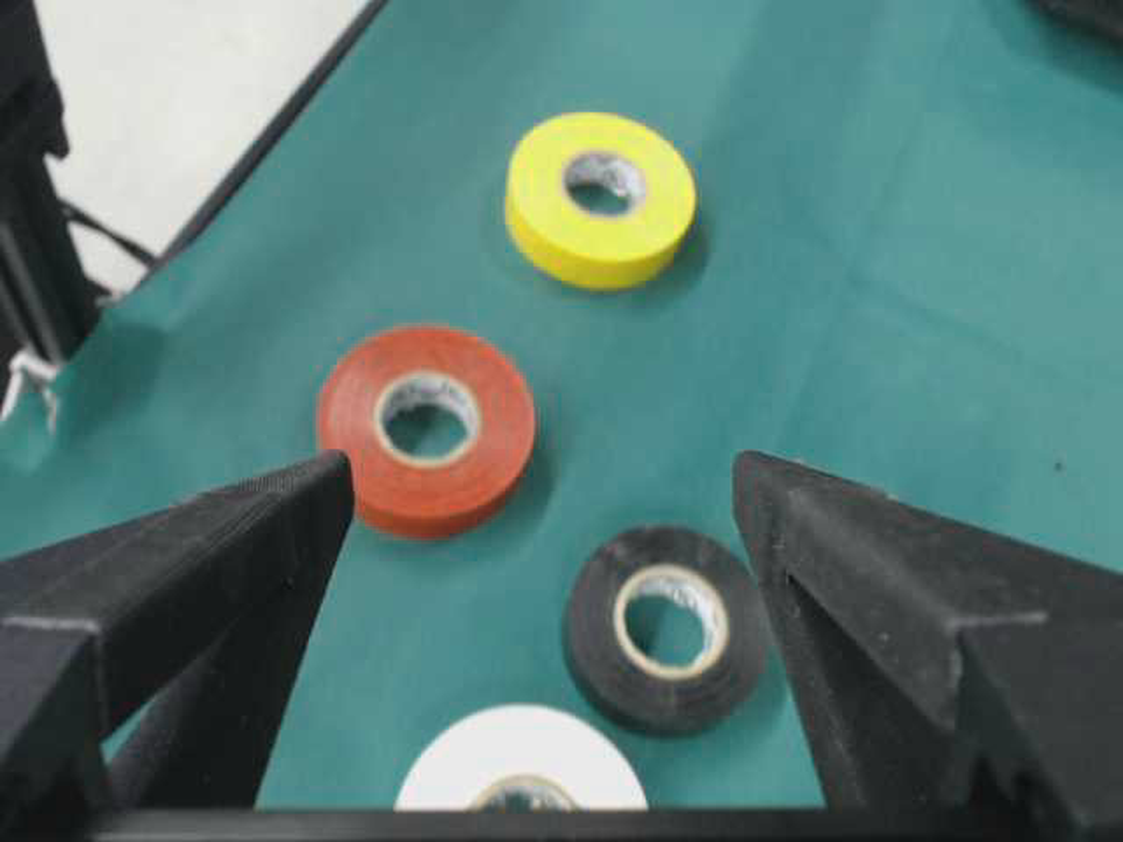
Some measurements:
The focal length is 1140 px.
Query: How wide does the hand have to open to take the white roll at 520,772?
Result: approx. 26 mm
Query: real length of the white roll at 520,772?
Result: approx. 60 mm
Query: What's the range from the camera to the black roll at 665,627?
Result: approx. 376 mm
